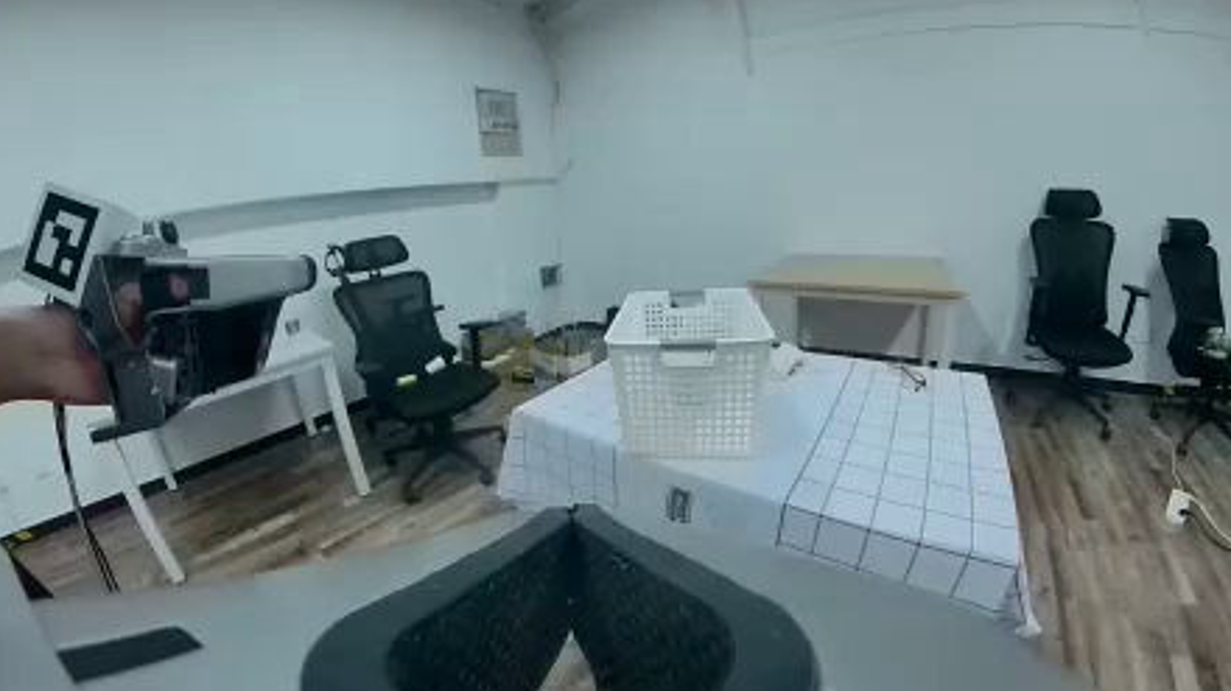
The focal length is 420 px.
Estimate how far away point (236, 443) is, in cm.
207.7
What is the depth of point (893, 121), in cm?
212.2
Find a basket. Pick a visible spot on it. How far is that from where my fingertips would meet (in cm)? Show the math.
Where the fingertips would meet: pixel (546, 505), depth ≈ 10.7 cm
Basket: pixel (689, 373), depth ≈ 61.9 cm
Ahead = object depth − fingertip depth = 61.9 − 10.7 = 51.2 cm
Right of the fingertips ≈ 18.3 cm
Down from the fingertips ≈ 4.8 cm
Total distance = √(ahead² + right² + down²) = √(51.2² + 18.3² + 4.8²) = 54.6 cm
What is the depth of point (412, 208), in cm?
288.3
